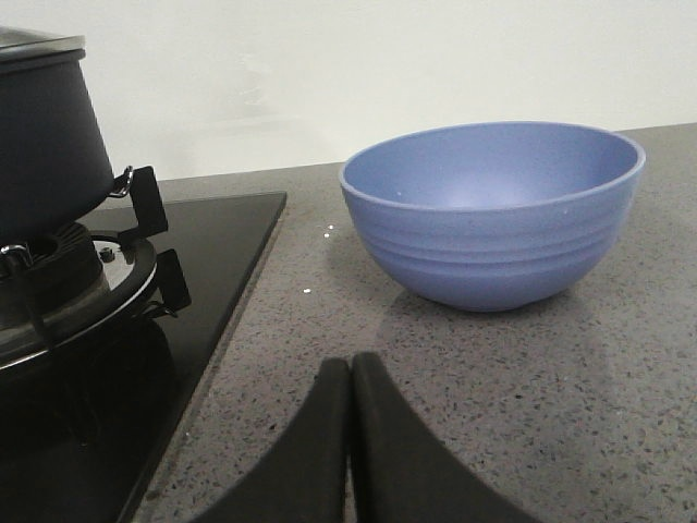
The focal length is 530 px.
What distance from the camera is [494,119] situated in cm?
57.5

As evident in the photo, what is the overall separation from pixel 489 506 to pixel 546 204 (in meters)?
0.165

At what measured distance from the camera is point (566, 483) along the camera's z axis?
0.180m

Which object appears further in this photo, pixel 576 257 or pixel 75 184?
pixel 75 184

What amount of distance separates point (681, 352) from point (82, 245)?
0.328m

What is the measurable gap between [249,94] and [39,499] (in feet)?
1.451

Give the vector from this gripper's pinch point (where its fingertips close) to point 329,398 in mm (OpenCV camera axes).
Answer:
(-5, -6, -25)

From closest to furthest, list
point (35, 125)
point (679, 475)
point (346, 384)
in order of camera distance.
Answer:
point (346, 384) → point (679, 475) → point (35, 125)

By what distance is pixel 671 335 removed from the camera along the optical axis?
246 millimetres

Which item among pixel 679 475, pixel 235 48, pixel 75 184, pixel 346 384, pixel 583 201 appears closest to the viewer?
pixel 346 384

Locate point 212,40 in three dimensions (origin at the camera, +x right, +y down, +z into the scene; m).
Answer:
(-0.140, -0.209, 0.536)

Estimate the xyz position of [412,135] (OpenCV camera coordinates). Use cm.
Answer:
(3.8, -7.3, 33.9)

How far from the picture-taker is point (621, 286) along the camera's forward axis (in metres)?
0.288

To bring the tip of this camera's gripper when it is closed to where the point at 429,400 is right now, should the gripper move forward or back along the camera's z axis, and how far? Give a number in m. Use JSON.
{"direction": "forward", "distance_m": 0.107}

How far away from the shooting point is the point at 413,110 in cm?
56.9

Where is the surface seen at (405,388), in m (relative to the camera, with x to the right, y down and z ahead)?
(0.023, 0.060, 0.233)

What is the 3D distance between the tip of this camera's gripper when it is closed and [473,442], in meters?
0.103

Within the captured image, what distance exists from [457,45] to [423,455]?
53.3 centimetres

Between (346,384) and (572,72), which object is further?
(572,72)

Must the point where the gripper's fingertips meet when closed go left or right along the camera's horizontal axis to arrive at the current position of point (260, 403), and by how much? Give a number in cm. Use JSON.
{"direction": "left", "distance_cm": 4.1}

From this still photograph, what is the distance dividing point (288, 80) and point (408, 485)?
53.2 centimetres

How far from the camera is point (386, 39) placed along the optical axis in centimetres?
53.8

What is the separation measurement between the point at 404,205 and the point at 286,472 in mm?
165

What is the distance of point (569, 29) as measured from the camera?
0.540 m

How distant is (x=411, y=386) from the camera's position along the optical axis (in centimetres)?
23.4

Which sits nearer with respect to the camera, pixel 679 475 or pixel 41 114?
pixel 679 475

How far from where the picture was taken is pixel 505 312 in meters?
0.279
